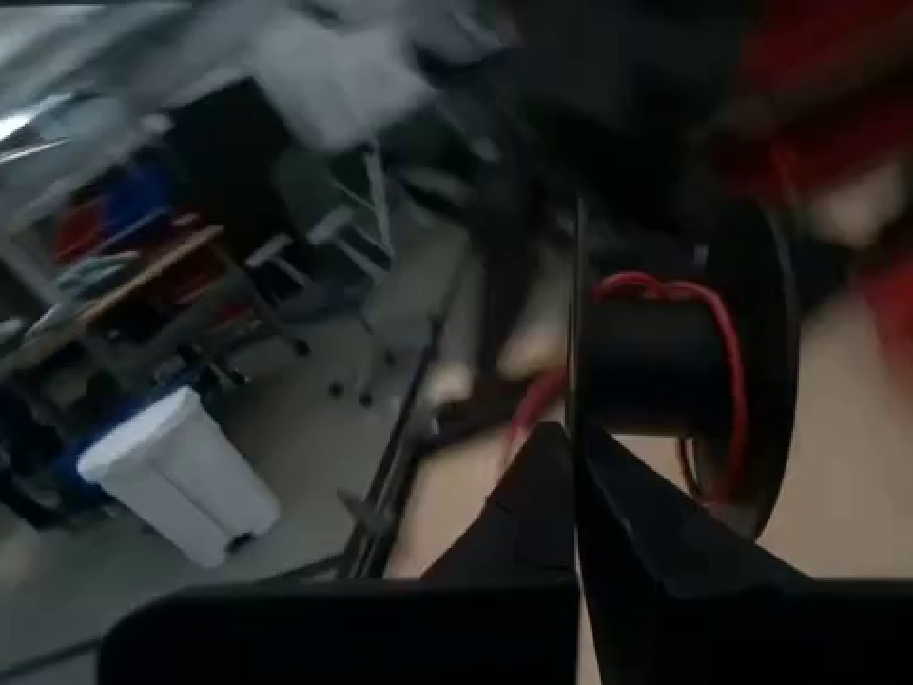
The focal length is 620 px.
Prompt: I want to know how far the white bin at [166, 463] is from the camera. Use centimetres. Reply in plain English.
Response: Seen from the camera, the white bin at [166, 463] lies at a depth of 216.6 centimetres.

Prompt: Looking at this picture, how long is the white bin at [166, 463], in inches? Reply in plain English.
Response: Based on the photo, the length of the white bin at [166, 463] is estimated at 24.0 inches.

